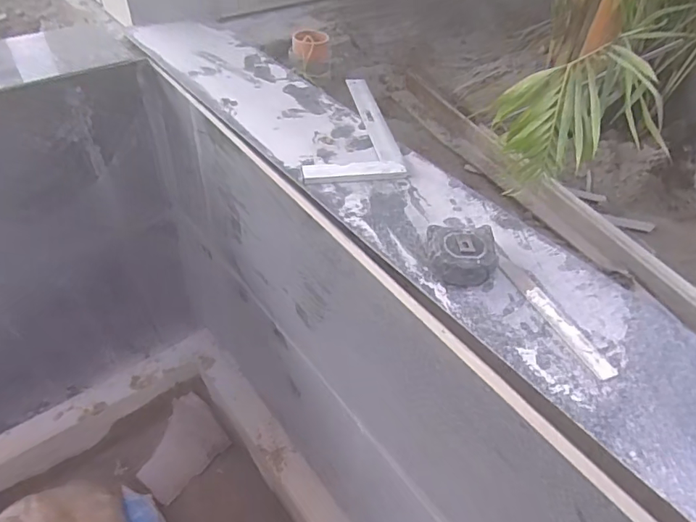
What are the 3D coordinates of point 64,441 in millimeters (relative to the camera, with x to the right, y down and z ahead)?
(-843, 537, 1493)

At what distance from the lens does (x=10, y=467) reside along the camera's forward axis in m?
1.397

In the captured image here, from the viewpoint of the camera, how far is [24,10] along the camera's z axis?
1.431 m

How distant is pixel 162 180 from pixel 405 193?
774 millimetres

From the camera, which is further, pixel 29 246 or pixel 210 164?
pixel 29 246

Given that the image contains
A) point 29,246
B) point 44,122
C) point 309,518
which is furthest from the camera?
point 309,518

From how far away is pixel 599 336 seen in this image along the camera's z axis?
0.571 metres

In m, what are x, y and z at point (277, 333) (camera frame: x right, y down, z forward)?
(-0.163, 0.168, 1.156)

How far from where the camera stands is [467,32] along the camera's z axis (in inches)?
64.97

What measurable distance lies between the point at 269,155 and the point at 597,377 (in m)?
0.565

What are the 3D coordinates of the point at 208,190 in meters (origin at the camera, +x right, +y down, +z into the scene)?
(-0.314, -0.159, 1.128)

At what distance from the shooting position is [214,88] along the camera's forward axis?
0.970 meters

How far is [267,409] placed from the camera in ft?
4.934

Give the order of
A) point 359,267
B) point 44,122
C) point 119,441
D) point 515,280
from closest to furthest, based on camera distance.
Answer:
point 515,280 → point 359,267 → point 44,122 → point 119,441

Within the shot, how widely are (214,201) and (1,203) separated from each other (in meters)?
0.510

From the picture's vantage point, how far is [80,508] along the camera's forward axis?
3.897 ft

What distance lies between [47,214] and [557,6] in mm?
1242

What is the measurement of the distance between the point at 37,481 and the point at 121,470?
234 mm

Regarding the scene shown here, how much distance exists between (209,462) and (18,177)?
1034mm

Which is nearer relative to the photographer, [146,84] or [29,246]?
[146,84]

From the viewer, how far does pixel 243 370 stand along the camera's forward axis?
1.555 m

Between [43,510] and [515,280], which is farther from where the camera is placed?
[43,510]

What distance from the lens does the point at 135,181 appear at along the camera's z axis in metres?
1.241
